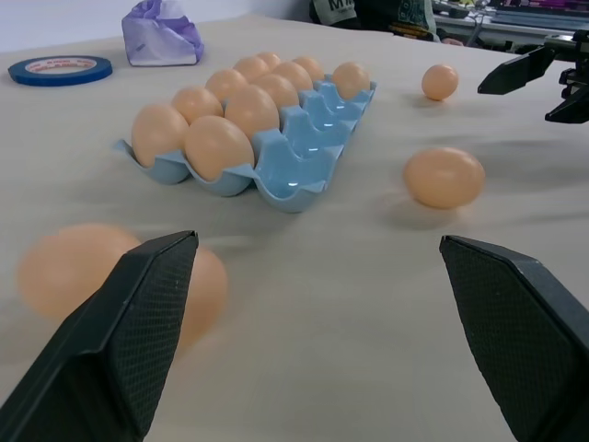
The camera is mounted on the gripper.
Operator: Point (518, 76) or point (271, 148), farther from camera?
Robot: point (518, 76)
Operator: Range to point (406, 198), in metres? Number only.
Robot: 0.245
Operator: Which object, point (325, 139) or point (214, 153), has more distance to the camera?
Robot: point (325, 139)
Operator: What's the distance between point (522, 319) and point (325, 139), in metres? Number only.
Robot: 0.213
